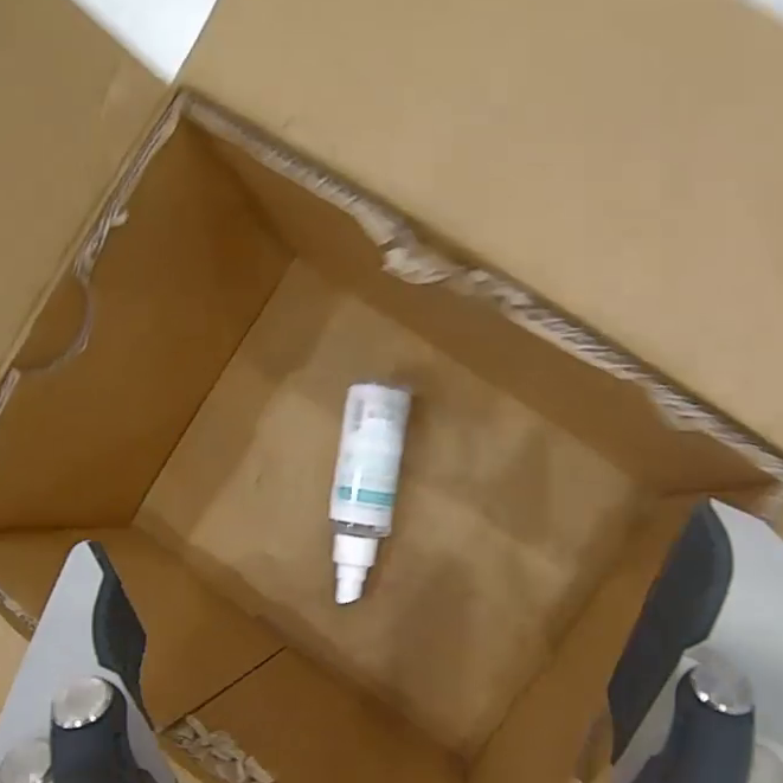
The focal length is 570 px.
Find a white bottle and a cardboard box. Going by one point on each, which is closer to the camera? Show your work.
White bottle: at (377, 412), depth ≈ 34.8 cm
Cardboard box: at (24, 295), depth ≈ 24.8 cm
Comparison: 24.8 < 34.8
Closer to the camera: cardboard box
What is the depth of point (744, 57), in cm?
19.5
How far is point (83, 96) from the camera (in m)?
0.227
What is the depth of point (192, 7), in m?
0.414
